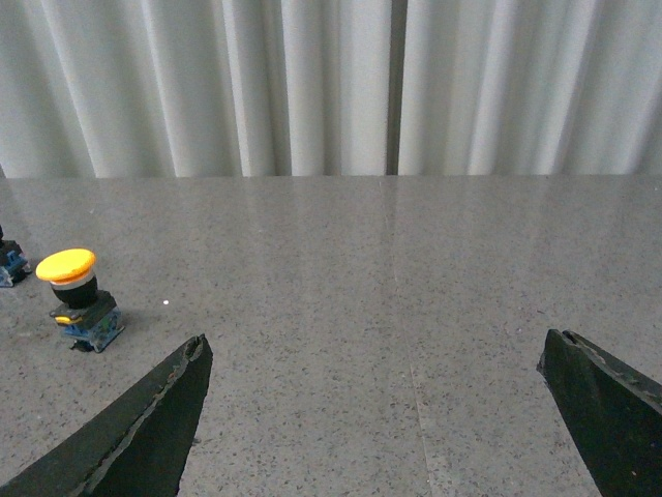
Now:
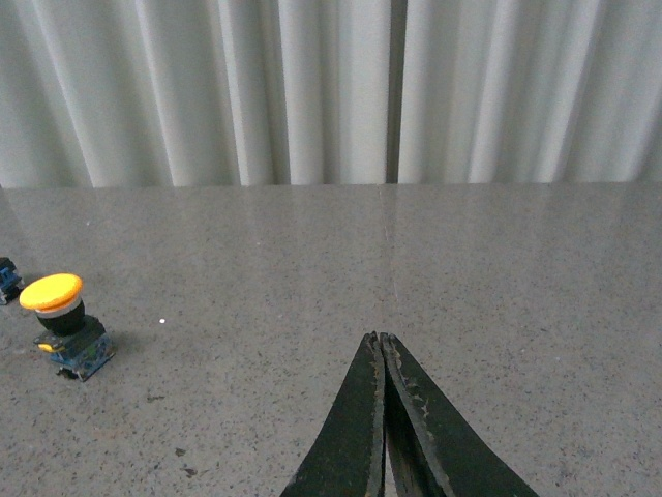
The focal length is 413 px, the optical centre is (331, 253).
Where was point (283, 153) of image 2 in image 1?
[285, 145]
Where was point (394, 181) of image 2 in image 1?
[394, 173]
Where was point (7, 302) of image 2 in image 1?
[14, 284]
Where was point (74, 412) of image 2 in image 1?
[81, 386]
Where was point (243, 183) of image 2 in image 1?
[245, 174]
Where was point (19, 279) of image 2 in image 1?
[25, 262]
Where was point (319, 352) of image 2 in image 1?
[319, 332]
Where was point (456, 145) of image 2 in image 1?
[456, 137]
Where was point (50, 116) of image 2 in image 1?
[54, 107]
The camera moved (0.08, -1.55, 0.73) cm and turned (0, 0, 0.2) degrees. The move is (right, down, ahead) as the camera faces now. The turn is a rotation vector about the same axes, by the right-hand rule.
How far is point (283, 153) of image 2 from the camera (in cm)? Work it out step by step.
Match in image 1: (285, 145)
Lens distortion: small
With the camera's turn undone = (285, 145) rotated by (0, 0, -0.2) degrees = (285, 145)
Shift in y = 145 - 153 = -8 px, too small to triangulate
Depth ≈ 69.2 cm
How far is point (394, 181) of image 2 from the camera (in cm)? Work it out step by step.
Match in image 1: (394, 173)
Lens distortion: small
With the camera's turn undone = (394, 173) rotated by (0, 0, -0.2) degrees = (394, 173)
Shift in y = 173 - 181 = -8 px, too small to triangulate
Depth ≈ 70.8 cm
